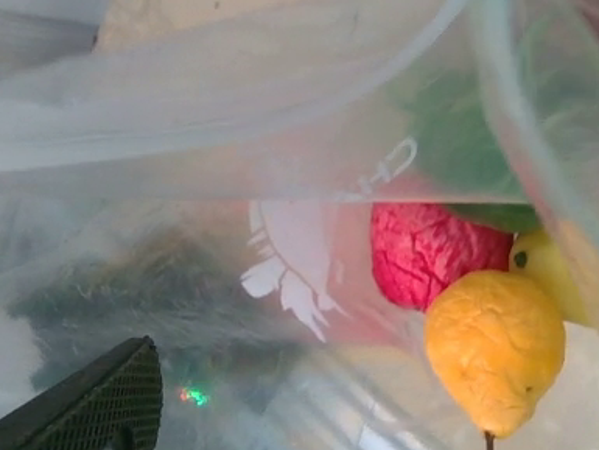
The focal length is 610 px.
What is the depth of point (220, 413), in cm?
50.6
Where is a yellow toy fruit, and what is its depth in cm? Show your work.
Pixel: (495, 330)
Endpoints: (449, 393), (563, 344)
Span in the image = sqrt((563 - 449)^2 + (393 - 344)^2) = 124 px
Physical span: about 4.7 cm
Depth = focal length * physical span / span in the image = 610 * 4.7 / 124 = 23.1 cm
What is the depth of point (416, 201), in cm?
27.1
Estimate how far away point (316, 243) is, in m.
0.444
